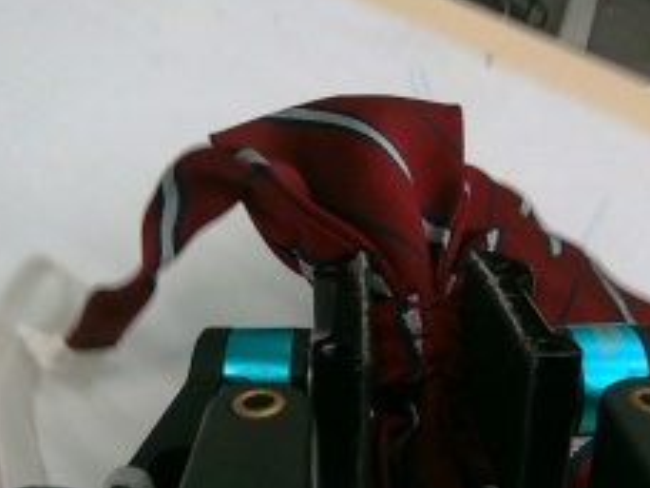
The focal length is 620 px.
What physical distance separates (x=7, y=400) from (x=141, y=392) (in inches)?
1.24

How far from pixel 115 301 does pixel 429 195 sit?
88mm

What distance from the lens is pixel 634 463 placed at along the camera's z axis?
58 millimetres

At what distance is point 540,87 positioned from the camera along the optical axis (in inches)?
10.03

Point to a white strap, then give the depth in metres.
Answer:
(7,369), 0.158 metres

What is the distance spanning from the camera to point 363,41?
265 mm

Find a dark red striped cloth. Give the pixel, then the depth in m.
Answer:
(363, 155), 0.112 m

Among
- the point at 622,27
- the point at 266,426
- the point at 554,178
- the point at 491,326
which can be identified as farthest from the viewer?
the point at 622,27

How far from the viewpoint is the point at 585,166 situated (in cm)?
22.4

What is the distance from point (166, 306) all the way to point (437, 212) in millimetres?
85

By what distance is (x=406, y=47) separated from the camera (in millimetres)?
266

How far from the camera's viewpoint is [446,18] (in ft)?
0.983

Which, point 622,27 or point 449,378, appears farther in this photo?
point 622,27

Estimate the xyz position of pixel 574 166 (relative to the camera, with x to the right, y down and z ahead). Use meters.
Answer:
(0.091, -0.028, 0.224)

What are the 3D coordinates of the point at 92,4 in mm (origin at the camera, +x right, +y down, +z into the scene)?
(-96, -99, 268)

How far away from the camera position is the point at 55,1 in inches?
10.52

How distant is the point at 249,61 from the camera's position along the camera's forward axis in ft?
0.821

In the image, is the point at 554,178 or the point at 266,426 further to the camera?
the point at 554,178

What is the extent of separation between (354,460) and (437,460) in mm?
20
